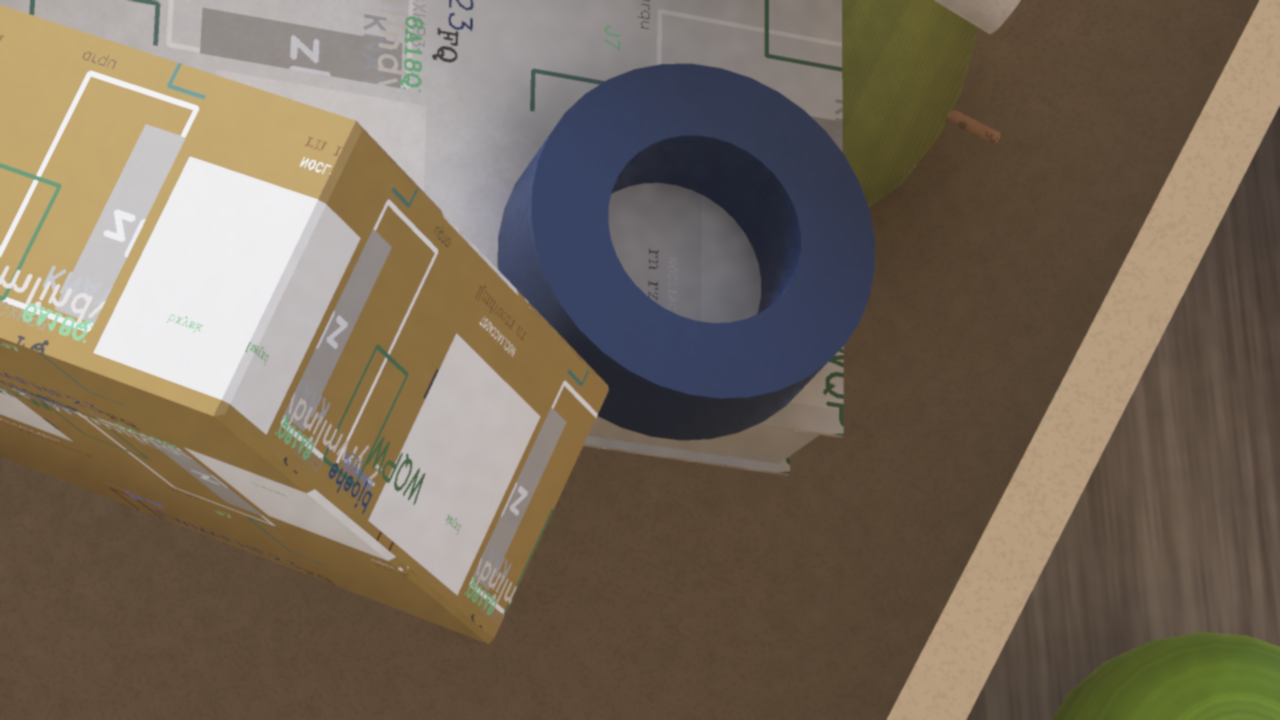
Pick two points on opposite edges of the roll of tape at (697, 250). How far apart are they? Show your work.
Actual size ≈ 5.8 cm
Edge pixels: (589, 91), (795, 395)
Size in the image = √((795 - 589)² + (395 - 91)²) = 367 px
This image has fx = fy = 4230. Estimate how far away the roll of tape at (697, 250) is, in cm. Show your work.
Depth = focal length × actual size / size in the image = 4230 × 5.8 / 367 = 66.9 cm
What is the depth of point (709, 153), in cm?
67.5
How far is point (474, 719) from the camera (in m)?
0.758
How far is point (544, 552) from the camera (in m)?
0.771
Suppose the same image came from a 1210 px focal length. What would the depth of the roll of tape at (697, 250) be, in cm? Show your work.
Depth = focal length × actual size / size in the image = 1210 × 5.8 / 367 = 19.1 cm
